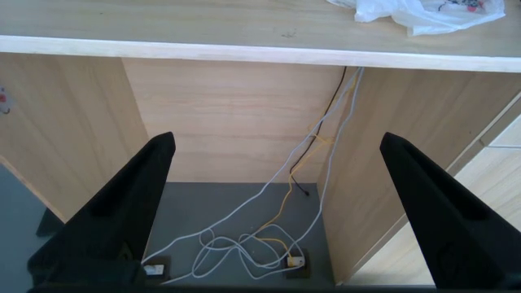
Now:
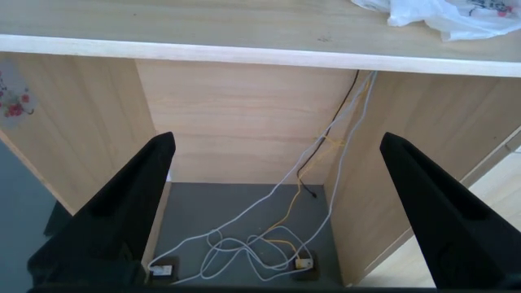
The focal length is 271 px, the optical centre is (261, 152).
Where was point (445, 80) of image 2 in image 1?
[426, 77]
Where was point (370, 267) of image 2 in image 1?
[359, 264]
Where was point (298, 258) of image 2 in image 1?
[289, 256]
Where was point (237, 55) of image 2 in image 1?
[198, 52]
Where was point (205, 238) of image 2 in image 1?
[197, 237]
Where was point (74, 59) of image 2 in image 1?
[56, 58]
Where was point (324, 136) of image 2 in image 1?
[314, 134]
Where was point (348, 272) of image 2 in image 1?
[339, 269]
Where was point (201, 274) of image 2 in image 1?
[192, 273]
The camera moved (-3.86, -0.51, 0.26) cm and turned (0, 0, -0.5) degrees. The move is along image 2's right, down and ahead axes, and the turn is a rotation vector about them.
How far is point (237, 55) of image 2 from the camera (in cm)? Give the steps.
Match in image 1: (198, 52)
Lens distortion: small
With the camera's turn undone = (198, 52) rotated by (0, 0, 0.5) degrees = (199, 51)
Shift in x = 199 - 237 = -38 px
Pixels from centre = 199 - 261 = -62 px
Depth = (focal length * move right - pixels from centre * move ahead) / shift = (271 * (-3.86) - (-62) * 0.26) / (-38) = (-1046.06 - (-16.12)) / (-38) = -1029.94 / (-38) = 27.1 cm
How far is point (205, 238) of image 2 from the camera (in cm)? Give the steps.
Match in image 1: (197, 237)
Lens distortion: small
With the camera's turn undone = (197, 237) rotated by (0, 0, 0.5) degrees = (196, 236)
Shift in x = 196 - 205 = -9 px, too small to triangulate
Depth ~ 115.5 cm
